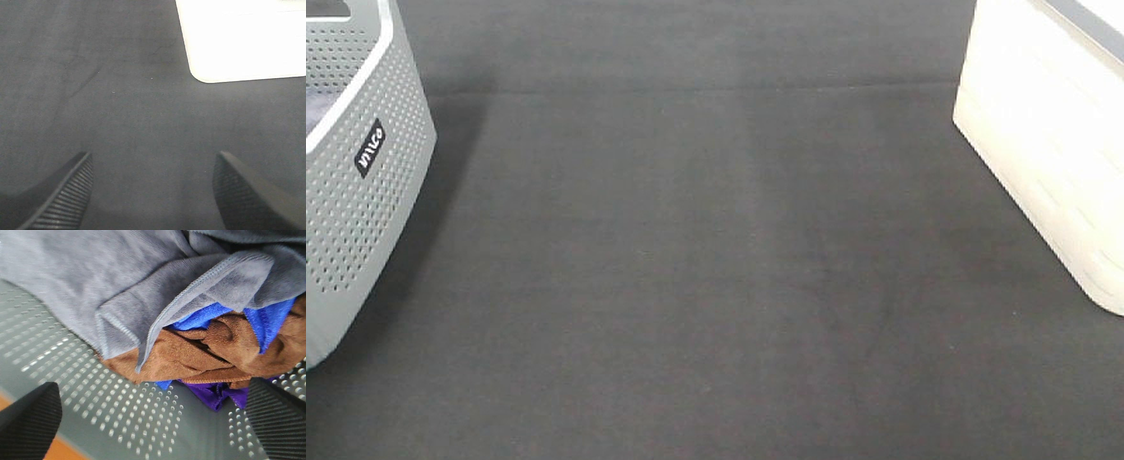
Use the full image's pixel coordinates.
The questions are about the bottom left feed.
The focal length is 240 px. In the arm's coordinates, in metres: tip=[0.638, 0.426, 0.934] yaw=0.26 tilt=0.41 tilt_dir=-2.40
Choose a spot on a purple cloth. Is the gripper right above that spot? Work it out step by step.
Purple cloth: at (215, 395)
Where the gripper would land: (199, 303)
Gap right in the image ≈ 0.032 m
Gap up in the image ≈ -0.135 m
Image right, in the arm's axes = (cos(yaw), sin(yaw)) = (cos(0.26), sin(0.26)) = (0.966, 0.257)
Image up, in the arm's axes = (-sin(yaw), cos(yaw)) = (-0.257, 0.966)
Move = gap right · image right + gap up · image up = 0.032 · (0.966, 0.257) + (-0.135) · (-0.257, 0.966) = (0.066, -0.122) m
Target = tip + move = (0.638, 0.426) + (0.066, -0.122) = (0.704, 0.304) m
Distance to move = √(0.066² + (-0.122)²) = 0.139 m
Lined up (within 0.02 m)? 0.139 ≥ 0.02, so no
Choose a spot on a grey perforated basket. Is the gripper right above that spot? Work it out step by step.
Grey perforated basket: at (119, 422)
Where the gripper would land: (199, 303)
Gap right in the image ≈ -0.058 m
Gap up in the image ≈ -0.123 m
Image right, in the arm's axes = (cos(yaw), sin(yaw)) = (cos(0.26), sin(0.26)) = (0.966, 0.257)
Image up, in the arm's axes = (-sin(yaw), cos(yaw)) = (-0.257, 0.966)
Move = gap right · image right + gap up · image up = -0.058 · (0.966, 0.257) + (-0.123) · (-0.257, 0.966) = (-0.024, -0.134) m
Target = tip + move = (0.638, 0.426) + (-0.024, -0.134) = (0.614, 0.292) m
Distance to move = √((-0.024)² + (-0.134)²) = 0.136 m
Lined up (within 0.02 m)? 0.136 ≥ 0.02, so no
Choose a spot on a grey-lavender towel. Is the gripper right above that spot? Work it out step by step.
Grey-lavender towel: at (119, 278)
Where the gripper would land: (199, 303)
Gap right in the image ≈ -0.089 m
Gap up in the image ≈ 0.008 m
Image right, in the arm's axes = (cos(yaw), sin(yaw)) = (cos(0.26), sin(0.26)) = (0.966, 0.257)
Image up, in the arm's axes = (-sin(yaw), cos(yaw)) = (-0.257, 0.966)
Move = gap right · image right + gap up · image up = -0.089 · (0.966, 0.257) + 0.008 · (-0.257, 0.966) = (-0.088, -0.015) m
Target = tip + move = (0.638, 0.426) + (-0.088, -0.015) = (0.550, 0.411) m
Distance to move = √((-0.088)² + (-0.015)²) = 0.089 m
Lined up (within 0.02 m)? 0.089 ≥ 0.02, so no
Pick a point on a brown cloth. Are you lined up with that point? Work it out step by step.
Brown cloth: at (191, 355)
Where the gripper would land: (199, 303)
Gap right in the image ≈ -0.003 m
Gap up in the image ≈ -0.072 m
Image right, in the arm's axes = (cos(yaw), sin(yaw)) = (cos(0.26), sin(0.26)) = (0.966, 0.257)
Image up, in the arm's axes = (-sin(yaw), cos(yaw)) = (-0.257, 0.966)
Move = gap right · image right + gap up · image up = -0.003 · (0.966, 0.257) + (-0.072) · (-0.257, 0.966) = (0.016, -0.070) m
Target = tip + move = (0.638, 0.426) + (0.016, -0.070) = (0.654, 0.356) m
Distance to move = √(0.016² + (-0.070)²) = 0.072 m
Lined up (within 0.02 m)? 0.072 ≥ 0.02, so no
